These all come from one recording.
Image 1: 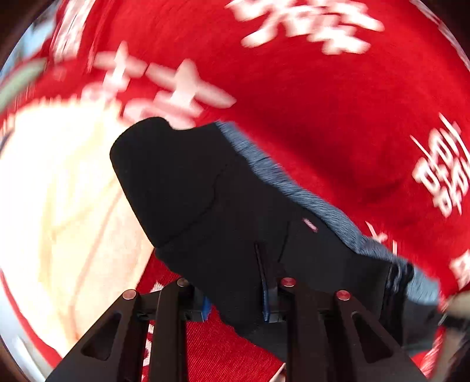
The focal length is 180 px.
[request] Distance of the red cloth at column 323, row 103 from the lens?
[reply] About 0.185 meters
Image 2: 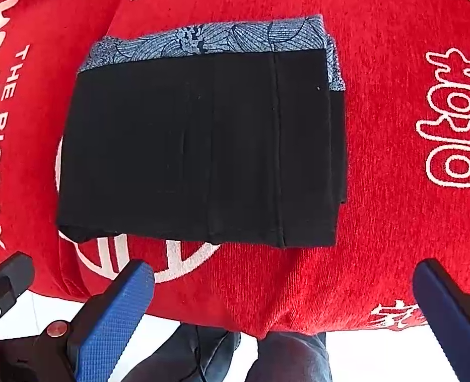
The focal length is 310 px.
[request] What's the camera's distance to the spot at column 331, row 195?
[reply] About 0.229 meters
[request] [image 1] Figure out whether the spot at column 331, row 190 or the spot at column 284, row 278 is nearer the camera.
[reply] The spot at column 284, row 278
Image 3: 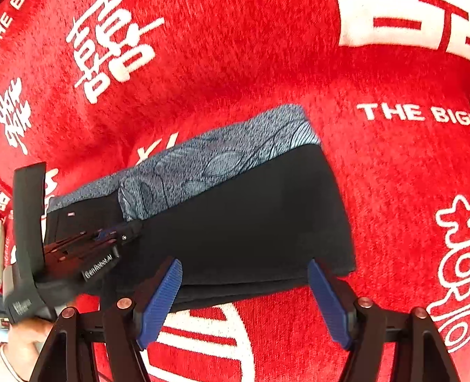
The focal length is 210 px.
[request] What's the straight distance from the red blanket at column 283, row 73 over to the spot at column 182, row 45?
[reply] About 0.127 meters
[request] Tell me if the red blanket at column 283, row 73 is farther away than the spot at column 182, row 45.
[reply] Yes
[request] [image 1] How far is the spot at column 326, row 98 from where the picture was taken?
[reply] About 0.180 meters
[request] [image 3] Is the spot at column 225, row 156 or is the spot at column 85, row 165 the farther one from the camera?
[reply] The spot at column 85, row 165
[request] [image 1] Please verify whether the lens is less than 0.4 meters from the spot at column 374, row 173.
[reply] Yes
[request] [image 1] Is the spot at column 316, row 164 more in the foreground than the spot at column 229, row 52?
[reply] No
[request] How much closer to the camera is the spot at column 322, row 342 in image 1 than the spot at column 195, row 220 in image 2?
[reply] 0.209 meters
